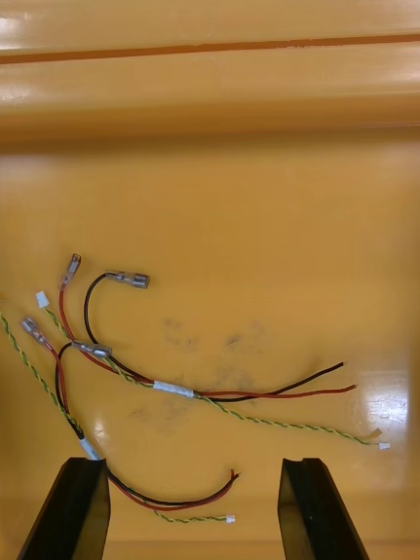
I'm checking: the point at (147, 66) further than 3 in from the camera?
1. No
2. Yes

2

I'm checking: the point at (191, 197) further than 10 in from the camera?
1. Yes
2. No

2

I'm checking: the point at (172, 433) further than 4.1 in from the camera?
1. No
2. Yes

2

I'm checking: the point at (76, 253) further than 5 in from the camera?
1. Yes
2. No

1

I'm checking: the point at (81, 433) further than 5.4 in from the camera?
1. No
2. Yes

2

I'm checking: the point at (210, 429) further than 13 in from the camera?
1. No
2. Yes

1

